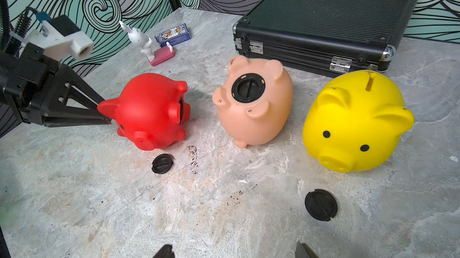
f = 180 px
Could you tell me whether the red piggy bank would fit into a gap 3 inches wide?
No.

